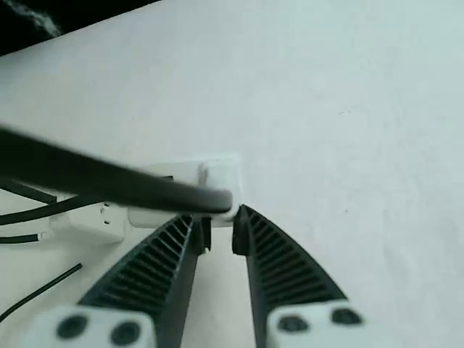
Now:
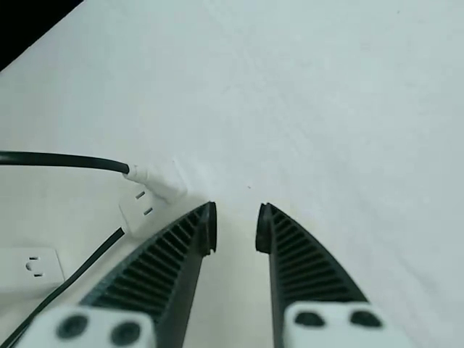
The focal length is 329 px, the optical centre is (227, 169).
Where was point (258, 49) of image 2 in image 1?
[392, 86]
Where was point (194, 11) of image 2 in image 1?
[334, 29]
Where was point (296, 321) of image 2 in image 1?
on the gripper
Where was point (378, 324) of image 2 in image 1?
on the gripper
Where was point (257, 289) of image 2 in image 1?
hidden
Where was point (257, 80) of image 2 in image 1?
[383, 114]
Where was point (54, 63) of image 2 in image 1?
[174, 29]
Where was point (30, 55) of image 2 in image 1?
[150, 13]
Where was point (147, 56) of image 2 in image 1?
[273, 54]
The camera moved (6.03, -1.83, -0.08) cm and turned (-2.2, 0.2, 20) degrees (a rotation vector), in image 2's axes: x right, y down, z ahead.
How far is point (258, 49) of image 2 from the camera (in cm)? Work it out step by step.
Match in image 1: (392, 86)
Lens distortion: small
Corrected for the turn = (392, 86) rotated by (2.2, -0.2, -20) degrees = (352, 21)
Parallax in x = 352 - 258 = 94 px
Pixels from centre = 352 - 227 = 125 px
Depth = (focal length * move right - pixels from centre * move ahead) / parallax = (329 * 6.03 - 125 * (-0.08)) / 94 = (1983.87 - (-10)) / 94 = 1993.87 / 94 = 21.2 cm
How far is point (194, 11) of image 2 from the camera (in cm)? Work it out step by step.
Match in image 1: (334, 29)
Lens distortion: small
Corrected for the turn = (334, 29) rotated by (2.2, -0.2, -20) degrees = (277, -15)
Parallax in x = 277 - 194 = 83 px
Pixels from centre = 277 - 227 = 50 px
Depth = (focal length * move right - pixels from centre * move ahead) / parallax = (329 * 6.03 - 50 * (-0.08)) / 83 = (1983.87 - (-4)) / 83 = 1987.87 / 83 = 24.0 cm
